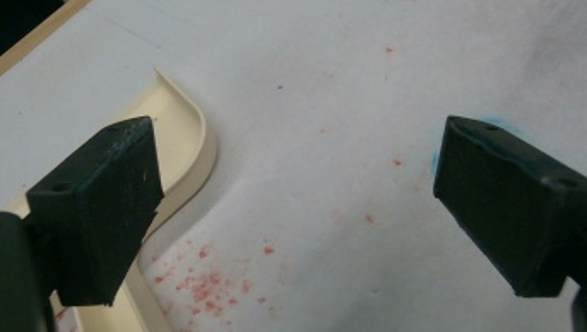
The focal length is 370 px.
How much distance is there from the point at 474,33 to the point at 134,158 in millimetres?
180

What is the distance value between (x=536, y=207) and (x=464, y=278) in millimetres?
70

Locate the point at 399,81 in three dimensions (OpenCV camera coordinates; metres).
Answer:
(0.054, -0.043, 0.191)

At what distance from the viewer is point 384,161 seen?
0.170 metres

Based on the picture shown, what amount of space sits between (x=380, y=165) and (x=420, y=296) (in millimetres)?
58

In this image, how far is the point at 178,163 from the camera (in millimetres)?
205

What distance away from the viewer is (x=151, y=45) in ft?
0.928

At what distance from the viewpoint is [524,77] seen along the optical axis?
171 millimetres

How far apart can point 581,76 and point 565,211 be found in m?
0.127

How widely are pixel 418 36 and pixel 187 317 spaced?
0.597ft

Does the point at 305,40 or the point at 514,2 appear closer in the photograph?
the point at 514,2

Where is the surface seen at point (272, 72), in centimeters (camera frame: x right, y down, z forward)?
(-1.3, -5.6, 22.4)

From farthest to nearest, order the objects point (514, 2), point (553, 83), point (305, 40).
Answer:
1. point (305, 40)
2. point (514, 2)
3. point (553, 83)

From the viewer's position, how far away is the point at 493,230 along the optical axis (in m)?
0.088

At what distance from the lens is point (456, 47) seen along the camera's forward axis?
19.2 centimetres

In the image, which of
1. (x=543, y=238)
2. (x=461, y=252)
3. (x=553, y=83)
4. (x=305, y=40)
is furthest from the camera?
(x=305, y=40)

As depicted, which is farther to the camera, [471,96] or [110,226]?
[471,96]

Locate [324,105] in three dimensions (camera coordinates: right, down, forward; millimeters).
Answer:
(16, -32, 198)

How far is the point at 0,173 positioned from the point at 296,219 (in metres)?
0.228

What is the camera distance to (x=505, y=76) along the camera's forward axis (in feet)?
0.571

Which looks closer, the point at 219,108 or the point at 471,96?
the point at 471,96

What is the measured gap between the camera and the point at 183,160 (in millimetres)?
205

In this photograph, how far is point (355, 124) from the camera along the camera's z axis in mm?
185
